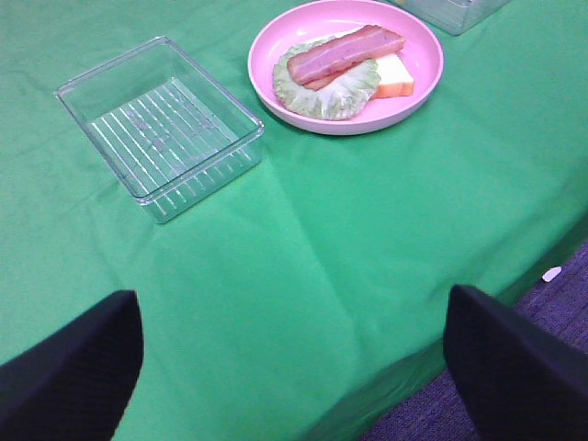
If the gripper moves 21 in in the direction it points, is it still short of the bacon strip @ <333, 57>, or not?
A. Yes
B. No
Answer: B
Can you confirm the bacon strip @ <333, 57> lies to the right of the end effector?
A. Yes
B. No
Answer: A
